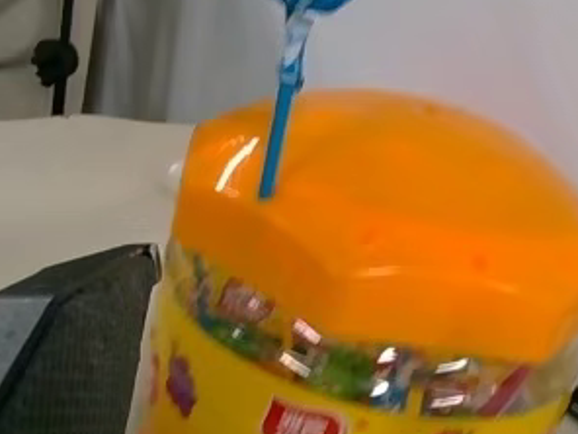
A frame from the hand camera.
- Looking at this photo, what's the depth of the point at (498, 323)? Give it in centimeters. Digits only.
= 18.0
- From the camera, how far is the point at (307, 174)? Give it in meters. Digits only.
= 0.198
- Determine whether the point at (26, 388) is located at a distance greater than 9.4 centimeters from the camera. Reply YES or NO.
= NO
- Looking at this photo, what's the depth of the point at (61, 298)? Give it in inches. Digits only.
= 3.1
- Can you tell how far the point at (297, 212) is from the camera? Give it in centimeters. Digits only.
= 18.9
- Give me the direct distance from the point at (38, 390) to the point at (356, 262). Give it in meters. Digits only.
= 0.115
